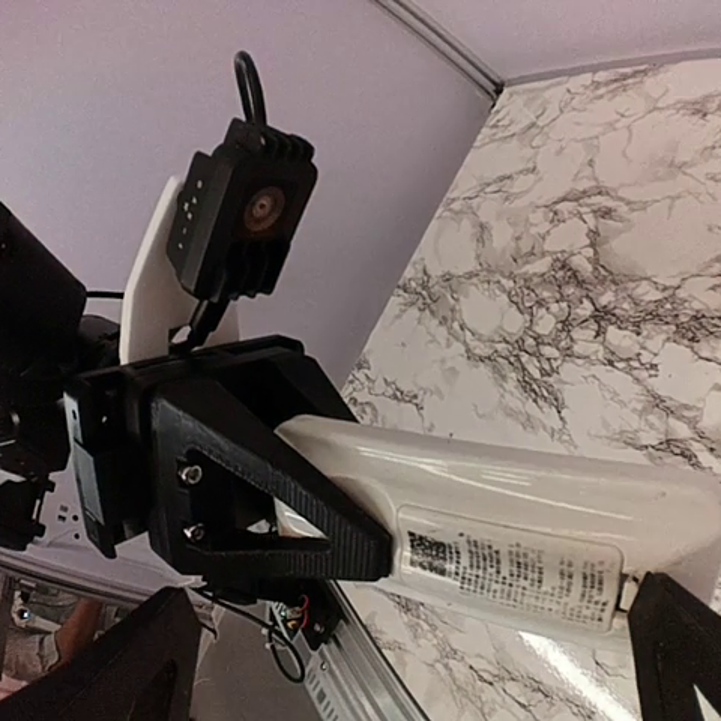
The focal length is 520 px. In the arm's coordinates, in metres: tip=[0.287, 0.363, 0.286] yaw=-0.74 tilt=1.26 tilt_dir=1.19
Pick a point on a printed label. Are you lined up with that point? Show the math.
Printed label: at (535, 574)
Going straight down, the gripper lands at: (511, 623)
Error right in the image ~ 0.010 m
Error up in the image ~ 0.009 m
Image right, in the arm's axes = (cos(yaw), sin(yaw)) = (cos(-0.74), sin(-0.74)) = (0.738, -0.674)
Image up, in the arm's axes = (-sin(yaw), cos(yaw)) = (0.674, 0.738)
Move = error right * image right + error up * image up = 0.010 * (0.738, -0.674) + 0.009 * (0.674, 0.738) = (0.013, 0.000) m
Goal = tip + move = (0.287, 0.363) + (0.013, 0.000) = (0.300, 0.363) m
Length of the move = sqrt(0.013**2 + 0.000**2) = 0.013 m
Lined up (within 0.02 m)? 0.013 < 0.02, so yes
